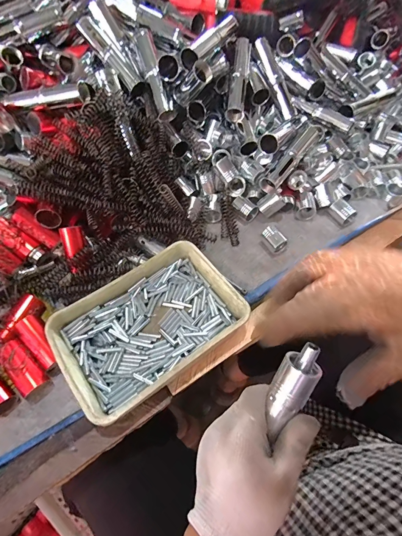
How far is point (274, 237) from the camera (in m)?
0.425
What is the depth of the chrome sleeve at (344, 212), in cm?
46.5
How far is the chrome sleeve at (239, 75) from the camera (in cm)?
45.3
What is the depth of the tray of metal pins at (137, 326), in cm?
35.7
